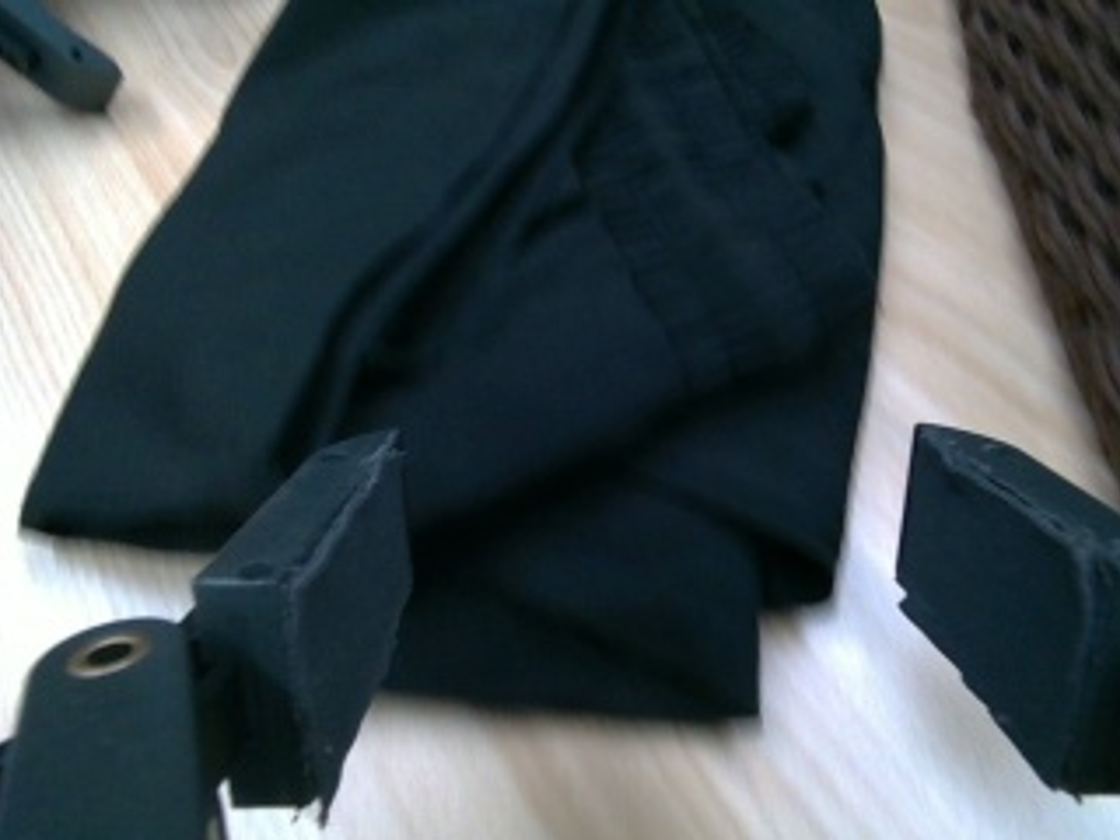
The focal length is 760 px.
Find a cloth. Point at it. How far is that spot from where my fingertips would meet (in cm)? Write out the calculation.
Where the fingertips would meet: at (653, 464), depth: about 11.2 cm
Cloth: at (509, 246), depth: about 19.0 cm
Forward = object depth - fingertip depth = 19.0 - 11.2 = 7.8 cm
Right of the fingertips: about -3.0 cm
Down from the fingertips: about -5.0 cm
Total distance = sqrt(forward^2 + right^2 + down^2) = sqrt(7.8^2 + (-3.0)^2 + (-5.0)^2) = 9.7 cm
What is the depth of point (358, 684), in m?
0.078
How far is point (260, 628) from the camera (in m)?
0.064
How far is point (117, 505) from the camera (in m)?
0.155
